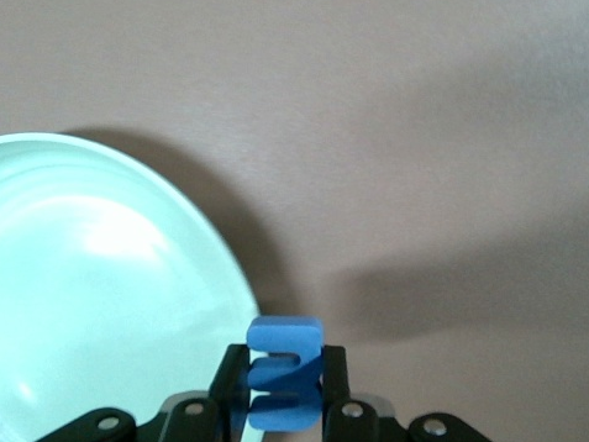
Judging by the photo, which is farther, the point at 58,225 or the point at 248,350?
the point at 58,225

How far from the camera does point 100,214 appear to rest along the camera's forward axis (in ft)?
0.730

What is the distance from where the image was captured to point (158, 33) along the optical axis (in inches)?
8.21

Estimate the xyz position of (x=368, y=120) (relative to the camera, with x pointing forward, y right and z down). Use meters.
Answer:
(0.195, 0.031, -0.041)

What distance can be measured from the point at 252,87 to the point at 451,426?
150 millimetres

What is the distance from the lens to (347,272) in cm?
20.8

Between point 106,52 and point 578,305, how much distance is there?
22.9cm

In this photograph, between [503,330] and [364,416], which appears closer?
[364,416]

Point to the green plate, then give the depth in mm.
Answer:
(64, 275), 235 mm

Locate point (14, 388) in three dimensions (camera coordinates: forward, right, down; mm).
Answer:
(252, -143, 86)

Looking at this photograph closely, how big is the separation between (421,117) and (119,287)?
0.515 feet

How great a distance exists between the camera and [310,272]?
8.32 inches

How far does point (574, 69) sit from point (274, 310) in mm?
157

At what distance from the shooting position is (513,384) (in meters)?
0.200

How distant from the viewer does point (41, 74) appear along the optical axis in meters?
0.225

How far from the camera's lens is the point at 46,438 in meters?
0.108

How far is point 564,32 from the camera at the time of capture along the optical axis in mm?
173

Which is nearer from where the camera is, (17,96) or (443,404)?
(443,404)
